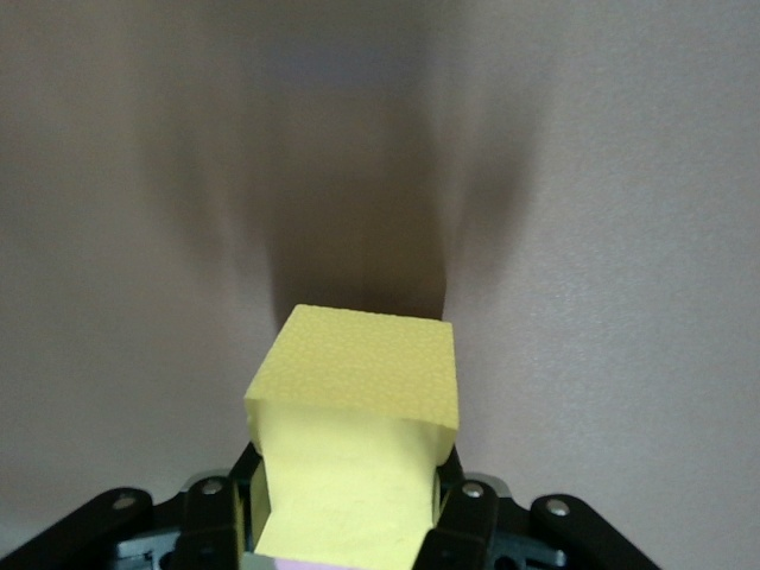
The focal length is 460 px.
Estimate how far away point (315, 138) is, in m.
0.166
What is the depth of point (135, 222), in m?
0.197
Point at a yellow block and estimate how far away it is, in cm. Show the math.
Pixel: (352, 409)
Edge pixels: (250, 427), (449, 450)
Span in pixels = √((449 − 250)² + (450 − 427)²) = 200 px
Physical span ≈ 5.4 cm
Depth = focal length × physical span ÷ span in pixels = 460 × 5.4 ÷ 200 = 12.4 cm
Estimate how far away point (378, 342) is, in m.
0.149
